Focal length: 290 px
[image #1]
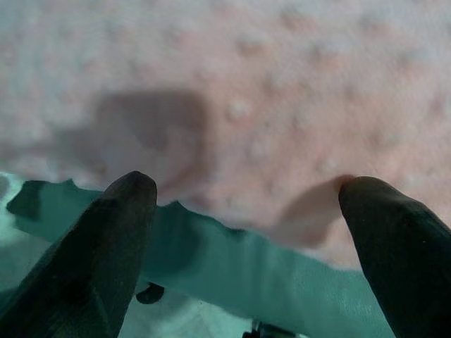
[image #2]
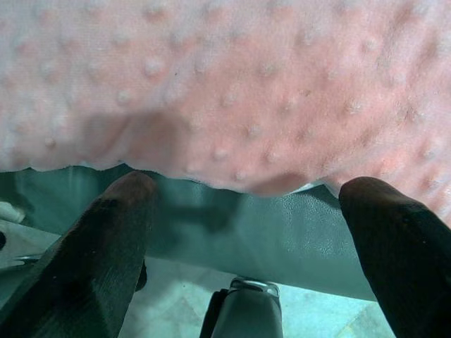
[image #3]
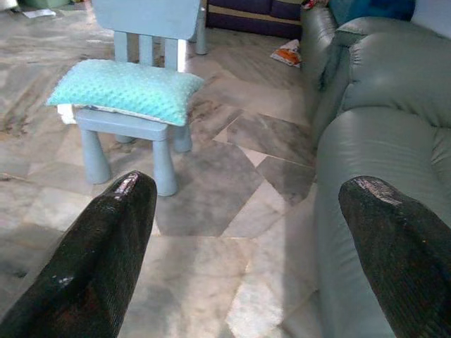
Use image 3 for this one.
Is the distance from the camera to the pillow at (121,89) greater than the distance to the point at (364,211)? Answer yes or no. Yes.
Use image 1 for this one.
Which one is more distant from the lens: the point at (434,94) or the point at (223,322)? That's the point at (223,322).
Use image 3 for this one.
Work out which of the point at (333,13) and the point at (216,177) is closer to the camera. Looks like the point at (216,177).
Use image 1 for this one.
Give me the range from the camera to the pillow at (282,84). Roughly 8.9 cm.
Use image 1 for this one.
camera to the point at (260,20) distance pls About 8.8 cm.
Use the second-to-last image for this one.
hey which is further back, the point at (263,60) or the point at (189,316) The point at (189,316) lies farther out.
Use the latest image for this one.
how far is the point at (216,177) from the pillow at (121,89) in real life The distance is about 45.3 cm.
